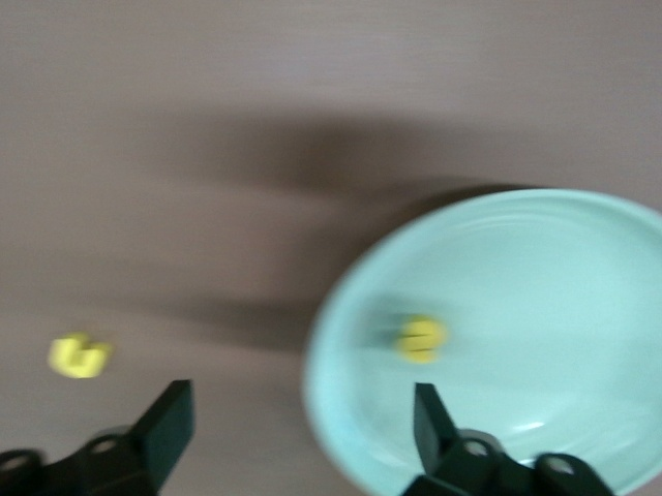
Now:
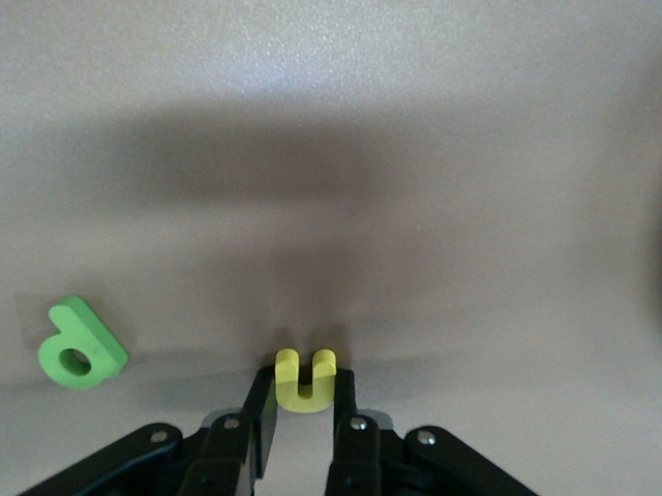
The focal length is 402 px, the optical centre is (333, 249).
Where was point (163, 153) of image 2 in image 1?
[18, 194]
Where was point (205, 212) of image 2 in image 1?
[39, 235]
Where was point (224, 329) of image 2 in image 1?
[41, 307]
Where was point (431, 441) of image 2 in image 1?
on the gripper
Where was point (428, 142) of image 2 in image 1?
[179, 235]
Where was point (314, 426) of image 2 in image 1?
[91, 387]
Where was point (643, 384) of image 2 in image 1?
[316, 429]
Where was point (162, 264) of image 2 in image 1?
[8, 257]
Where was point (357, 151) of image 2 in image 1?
[135, 228]
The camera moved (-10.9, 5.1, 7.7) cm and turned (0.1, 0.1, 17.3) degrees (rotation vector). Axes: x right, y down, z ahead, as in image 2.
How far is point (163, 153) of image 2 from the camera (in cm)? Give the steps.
Same point in image 1: (18, 194)
Lens distortion: small
With the camera's turn undone = (18, 194) rotated by (-0.1, -0.1, -17.3) degrees = (15, 291)
Disparity in x = 15 - 163 = -148 px
Pixels from centre = 15 - 333 = -318 px
Depth = (focal length * move right - pixels from centre * move ahead) / disparity = (402 * (-10.9) - (-318) * 7.7) / (-148) = (-4381.8 - (-2448.6)) / (-148) = -1933.2 / (-148) = 13.1 cm
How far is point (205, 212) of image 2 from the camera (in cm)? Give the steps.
Same point in image 1: (39, 235)
Lens distortion: small
With the camera's turn undone = (39, 235) rotated by (-0.1, -0.1, -17.3) degrees = (47, 324)
Disparity in x = 47 - 205 = -158 px
Pixels from centre = 47 - 333 = -286 px
Depth = (focal length * move right - pixels from centre * move ahead) / disparity = (402 * (-10.9) - (-286) * 7.7) / (-158) = (-4381.8 - (-2202.2)) / (-158) = -2179.6 / (-158) = 13.8 cm
